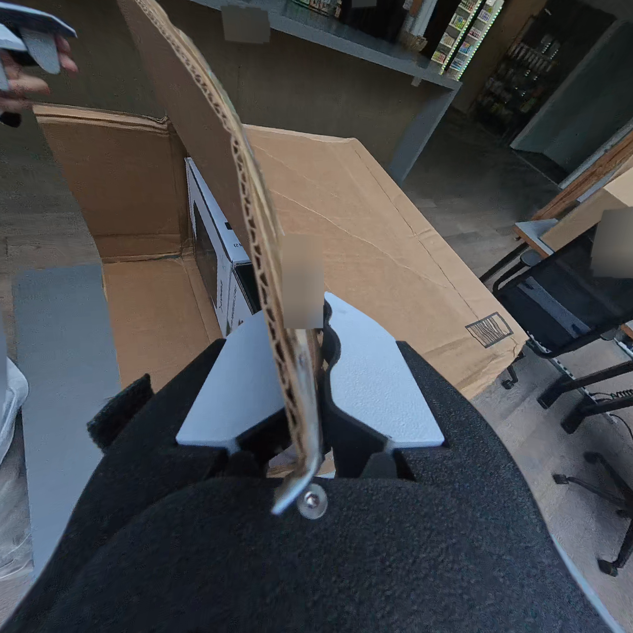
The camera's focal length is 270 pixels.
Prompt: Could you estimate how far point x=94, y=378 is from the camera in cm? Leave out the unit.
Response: 44.2

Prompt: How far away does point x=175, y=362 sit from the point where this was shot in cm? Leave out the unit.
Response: 49.5

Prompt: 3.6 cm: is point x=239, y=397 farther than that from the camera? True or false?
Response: True.

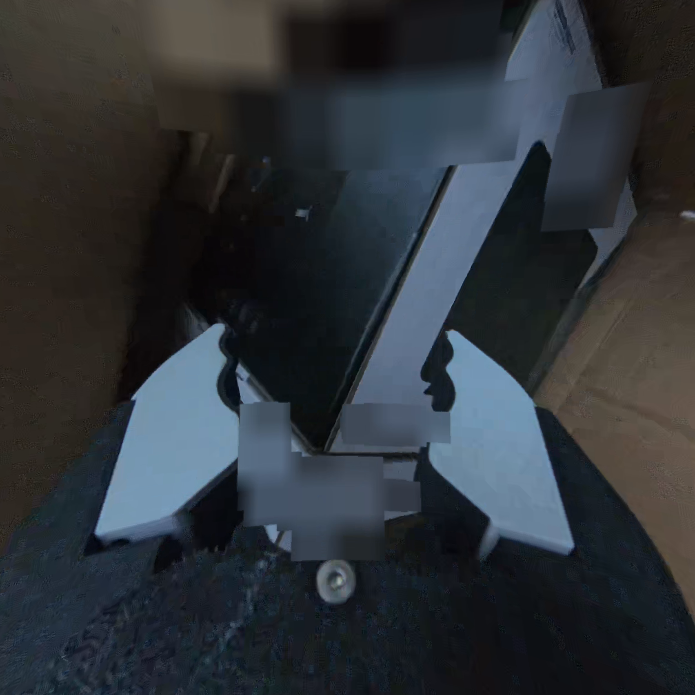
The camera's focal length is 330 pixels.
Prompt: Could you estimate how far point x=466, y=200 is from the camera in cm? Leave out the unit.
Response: 16.3

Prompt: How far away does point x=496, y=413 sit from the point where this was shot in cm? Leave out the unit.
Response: 8.6

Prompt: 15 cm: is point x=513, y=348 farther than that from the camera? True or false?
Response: True.

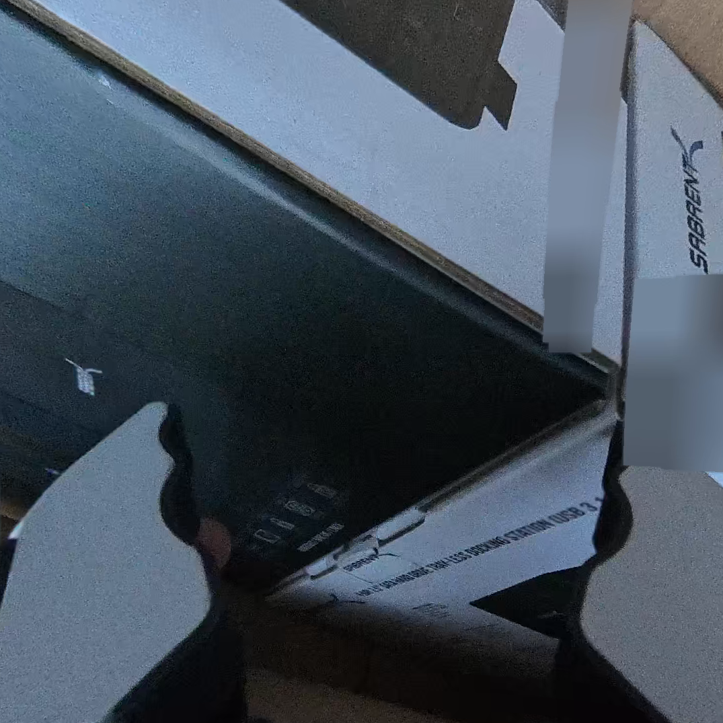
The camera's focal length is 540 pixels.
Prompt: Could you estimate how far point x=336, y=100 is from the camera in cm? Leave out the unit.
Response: 13.0

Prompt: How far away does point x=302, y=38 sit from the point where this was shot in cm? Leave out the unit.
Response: 13.5

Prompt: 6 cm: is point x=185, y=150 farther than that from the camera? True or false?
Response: True.

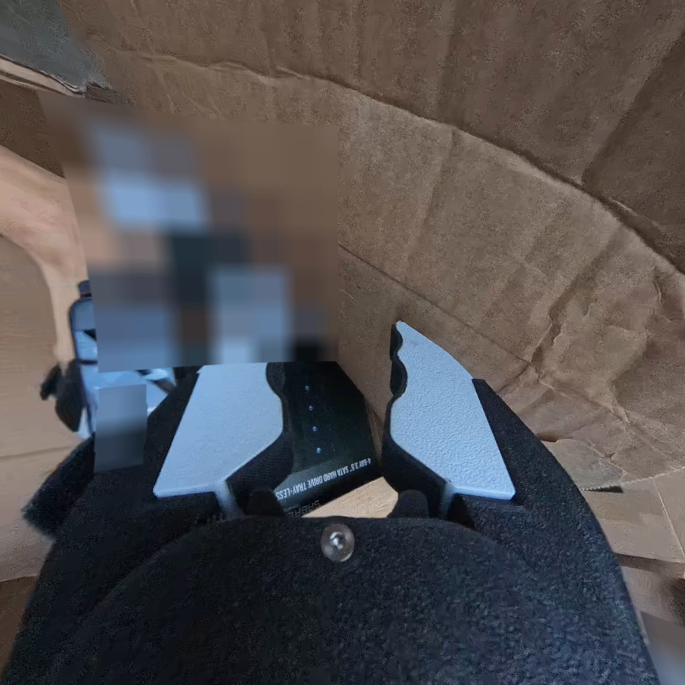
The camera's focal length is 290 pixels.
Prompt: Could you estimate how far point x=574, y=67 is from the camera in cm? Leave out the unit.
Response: 5.9

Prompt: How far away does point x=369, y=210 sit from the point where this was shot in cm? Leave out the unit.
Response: 12.6

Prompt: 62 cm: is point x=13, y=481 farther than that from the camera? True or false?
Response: False.

